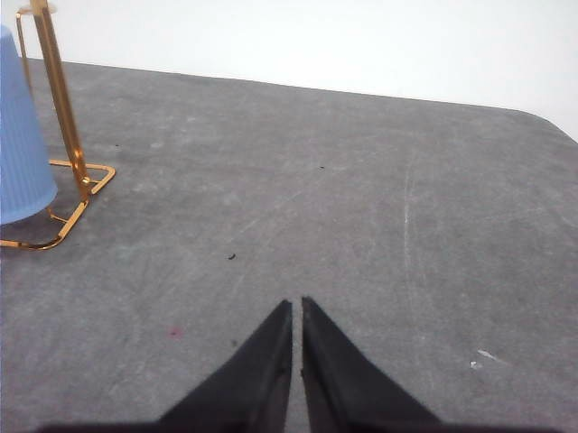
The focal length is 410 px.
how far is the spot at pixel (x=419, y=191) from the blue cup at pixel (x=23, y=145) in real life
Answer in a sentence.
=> The segment joining the blue cup at pixel (x=23, y=145) and the spot at pixel (x=419, y=191) has a length of 0.345 m.
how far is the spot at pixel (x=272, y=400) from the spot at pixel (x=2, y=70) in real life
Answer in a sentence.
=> The segment joining the spot at pixel (x=2, y=70) and the spot at pixel (x=272, y=400) has a length of 0.249 m.
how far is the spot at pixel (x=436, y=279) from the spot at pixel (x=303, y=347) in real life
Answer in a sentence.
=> The segment joining the spot at pixel (x=303, y=347) and the spot at pixel (x=436, y=279) has a length of 0.233 m.
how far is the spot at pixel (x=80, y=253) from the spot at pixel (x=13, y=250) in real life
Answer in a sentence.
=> The segment joining the spot at pixel (x=13, y=250) and the spot at pixel (x=80, y=253) has a length of 0.047 m.
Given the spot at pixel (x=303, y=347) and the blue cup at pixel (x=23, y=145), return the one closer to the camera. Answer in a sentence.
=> The spot at pixel (x=303, y=347) and the blue cup at pixel (x=23, y=145) differ in depth, and the closer of them is the spot at pixel (x=303, y=347).
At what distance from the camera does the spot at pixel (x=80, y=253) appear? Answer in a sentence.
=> The spot at pixel (x=80, y=253) is at a depth of 0.298 m.
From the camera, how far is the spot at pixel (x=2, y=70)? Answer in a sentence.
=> Relative to the camera, the spot at pixel (x=2, y=70) sits at a depth of 0.229 m.
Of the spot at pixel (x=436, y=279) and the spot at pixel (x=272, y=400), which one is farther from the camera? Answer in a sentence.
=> When the spot at pixel (x=272, y=400) and the spot at pixel (x=436, y=279) are compared by camera distance, the farther is the spot at pixel (x=436, y=279).
